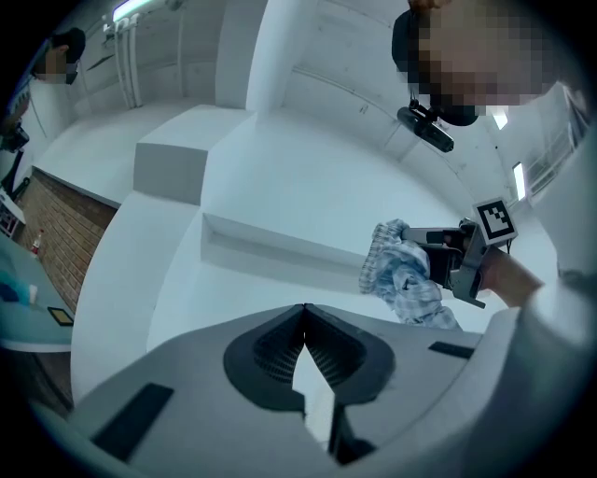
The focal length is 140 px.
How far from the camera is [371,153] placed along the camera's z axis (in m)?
1.257

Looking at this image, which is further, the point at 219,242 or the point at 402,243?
the point at 219,242

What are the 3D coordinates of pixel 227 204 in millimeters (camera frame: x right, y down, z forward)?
(-285, -128, 502)

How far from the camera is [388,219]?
2.558ft

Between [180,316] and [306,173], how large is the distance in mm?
873

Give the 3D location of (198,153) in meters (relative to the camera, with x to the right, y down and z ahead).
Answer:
(-0.344, -0.283, 0.369)

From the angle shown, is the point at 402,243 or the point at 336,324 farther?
the point at 402,243

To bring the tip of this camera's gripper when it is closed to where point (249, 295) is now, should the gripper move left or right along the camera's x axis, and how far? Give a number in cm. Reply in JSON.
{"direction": "left", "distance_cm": 21.6}

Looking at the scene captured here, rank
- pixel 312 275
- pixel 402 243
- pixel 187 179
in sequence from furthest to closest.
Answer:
pixel 312 275, pixel 187 179, pixel 402 243

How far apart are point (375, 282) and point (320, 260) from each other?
1.511ft

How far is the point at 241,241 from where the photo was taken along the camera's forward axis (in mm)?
618

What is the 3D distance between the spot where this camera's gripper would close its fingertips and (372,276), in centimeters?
18.0

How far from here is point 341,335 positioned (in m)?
0.063

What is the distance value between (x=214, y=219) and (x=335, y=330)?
56.6cm

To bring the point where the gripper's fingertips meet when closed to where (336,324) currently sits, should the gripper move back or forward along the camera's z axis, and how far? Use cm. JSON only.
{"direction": "back", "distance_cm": 3.9}

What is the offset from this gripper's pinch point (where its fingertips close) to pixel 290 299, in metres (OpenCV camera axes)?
(-0.052, 0.209, 0.464)

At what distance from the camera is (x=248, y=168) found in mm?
623

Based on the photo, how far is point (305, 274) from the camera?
2.110ft

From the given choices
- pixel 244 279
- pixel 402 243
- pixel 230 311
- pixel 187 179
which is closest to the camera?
pixel 402 243

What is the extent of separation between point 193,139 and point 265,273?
603 millimetres

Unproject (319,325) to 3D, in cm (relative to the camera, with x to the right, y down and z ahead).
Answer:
(1.2, 5.6, 8.2)

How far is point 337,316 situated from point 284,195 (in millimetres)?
586

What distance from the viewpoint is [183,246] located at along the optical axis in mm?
378

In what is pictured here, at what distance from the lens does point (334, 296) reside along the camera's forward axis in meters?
0.635

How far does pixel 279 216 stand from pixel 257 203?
101 mm

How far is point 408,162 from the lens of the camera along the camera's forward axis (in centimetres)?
150.4
